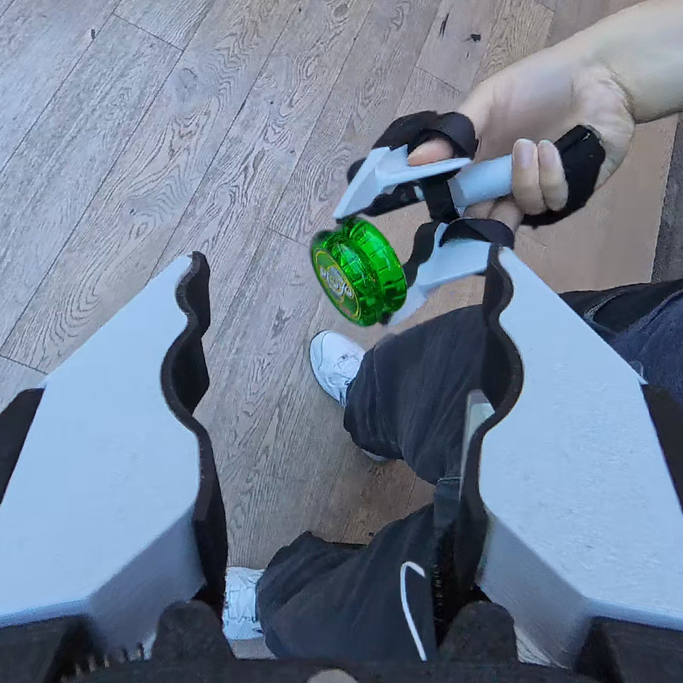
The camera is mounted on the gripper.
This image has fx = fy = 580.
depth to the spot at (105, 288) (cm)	110.7
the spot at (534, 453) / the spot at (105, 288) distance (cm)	114.0
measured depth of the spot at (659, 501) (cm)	7.3
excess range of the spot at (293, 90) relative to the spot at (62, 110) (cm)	17.9
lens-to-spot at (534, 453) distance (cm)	8.0
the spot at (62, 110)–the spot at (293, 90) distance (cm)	49.9
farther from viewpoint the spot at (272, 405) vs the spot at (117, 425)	spot at (272, 405)
